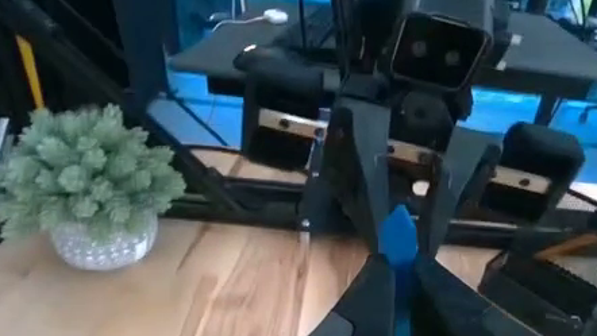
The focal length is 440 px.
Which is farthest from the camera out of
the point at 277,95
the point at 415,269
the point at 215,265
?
the point at 215,265

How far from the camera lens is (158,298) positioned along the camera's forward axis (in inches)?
16.45

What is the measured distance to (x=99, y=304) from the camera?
41.1 centimetres

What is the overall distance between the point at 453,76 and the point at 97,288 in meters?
0.371

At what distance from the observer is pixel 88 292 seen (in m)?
0.424

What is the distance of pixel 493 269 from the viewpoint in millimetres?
435

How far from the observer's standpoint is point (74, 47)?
0.447 metres

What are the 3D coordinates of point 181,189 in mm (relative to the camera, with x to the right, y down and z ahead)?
(-110, 21, 437)

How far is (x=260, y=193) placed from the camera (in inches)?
21.02

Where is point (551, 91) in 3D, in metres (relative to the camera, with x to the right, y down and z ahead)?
(0.422, -0.130, 0.689)

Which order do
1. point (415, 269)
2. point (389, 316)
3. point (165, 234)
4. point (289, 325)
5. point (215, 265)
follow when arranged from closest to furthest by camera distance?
1. point (389, 316)
2. point (415, 269)
3. point (289, 325)
4. point (215, 265)
5. point (165, 234)

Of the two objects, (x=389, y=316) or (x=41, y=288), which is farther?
(x=41, y=288)

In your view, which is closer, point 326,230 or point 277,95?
point 277,95

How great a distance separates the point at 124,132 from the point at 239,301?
0.611ft

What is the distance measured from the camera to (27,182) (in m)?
0.384

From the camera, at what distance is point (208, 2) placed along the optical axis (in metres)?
3.304

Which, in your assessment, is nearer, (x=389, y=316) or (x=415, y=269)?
(x=389, y=316)

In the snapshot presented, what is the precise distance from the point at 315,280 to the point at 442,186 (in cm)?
26.8

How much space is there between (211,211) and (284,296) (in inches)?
5.70

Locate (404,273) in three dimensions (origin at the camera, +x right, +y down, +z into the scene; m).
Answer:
(0.023, 0.023, 0.092)

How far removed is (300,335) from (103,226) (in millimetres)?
192

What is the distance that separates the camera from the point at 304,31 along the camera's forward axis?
912mm

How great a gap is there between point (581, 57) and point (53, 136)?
80.6 centimetres
